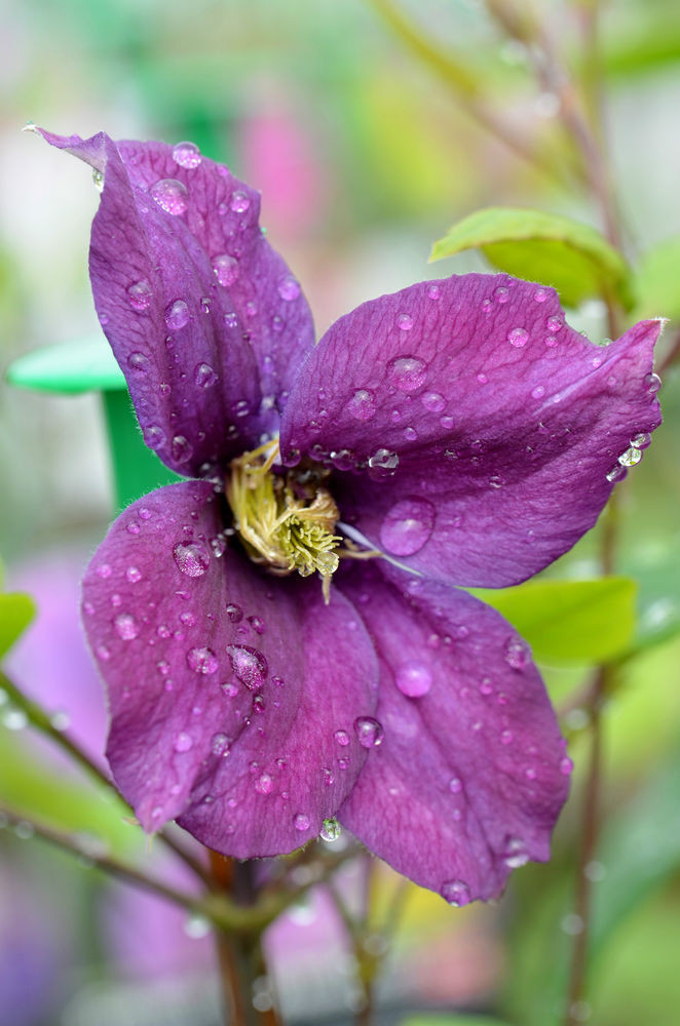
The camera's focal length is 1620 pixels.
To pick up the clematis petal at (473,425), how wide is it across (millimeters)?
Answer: 35
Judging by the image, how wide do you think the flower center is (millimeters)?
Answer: 13
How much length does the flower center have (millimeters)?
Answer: 19
